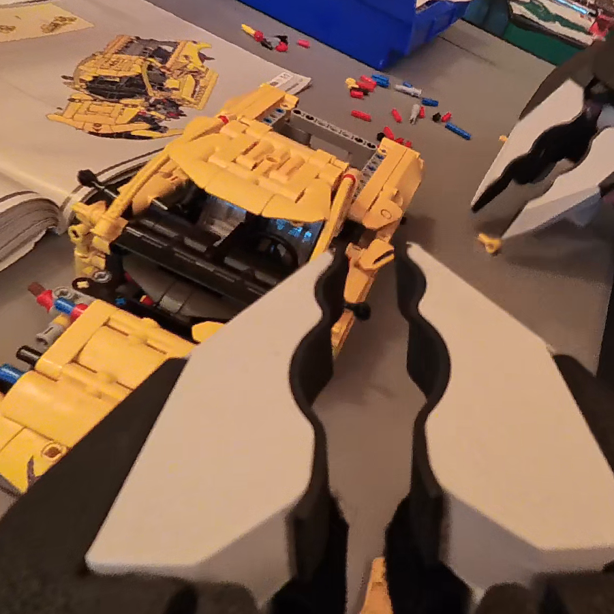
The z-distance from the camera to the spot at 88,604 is 6.3cm.
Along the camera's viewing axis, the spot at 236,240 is 24.7cm out.
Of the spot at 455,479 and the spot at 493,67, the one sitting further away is the spot at 493,67.
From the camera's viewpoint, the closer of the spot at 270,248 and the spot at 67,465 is the spot at 67,465.
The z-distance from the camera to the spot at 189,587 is 6.5cm.
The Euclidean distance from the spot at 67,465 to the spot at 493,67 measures 65.9cm.
